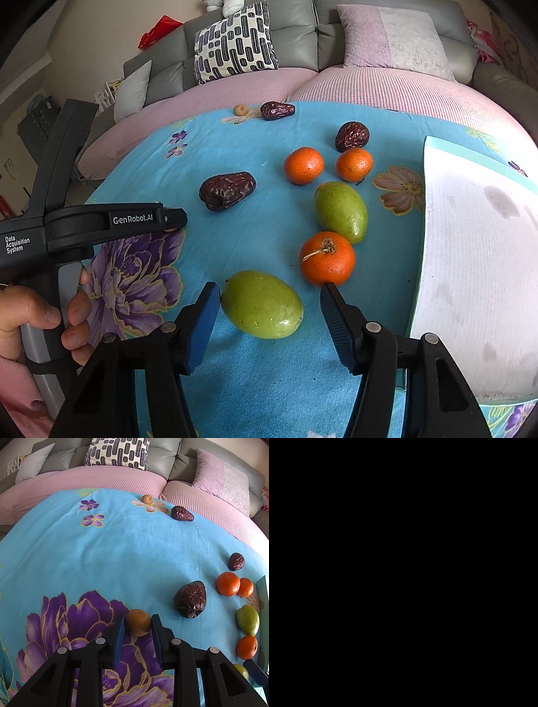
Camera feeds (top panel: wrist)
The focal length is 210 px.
Question: Checking: how far is pixel (272, 221) from the green oval fruit located at (262, 304) in inches? No need to be exact.
Answer: 3 inches

Question: Checking: how far is pixel (267, 74) from pixel (296, 315) in inches? No need to be exact.
Answer: 31 inches

Question: Checking: how far is pixel (114, 157) from pixel (290, 318) in inches? No need to be exact.
Answer: 41 inches

